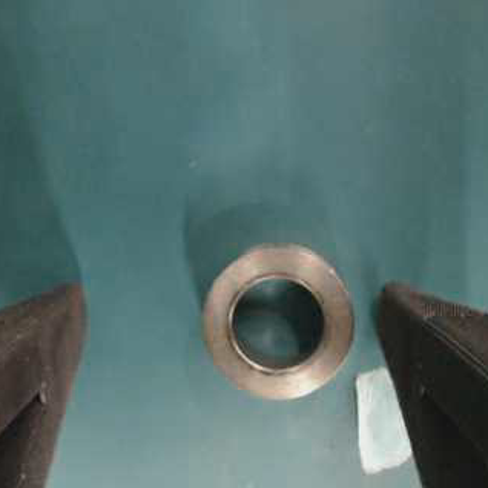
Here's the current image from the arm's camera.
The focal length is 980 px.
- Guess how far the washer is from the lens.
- The distance between the lens and the washer is 6.6 inches.
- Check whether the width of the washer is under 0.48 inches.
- No.
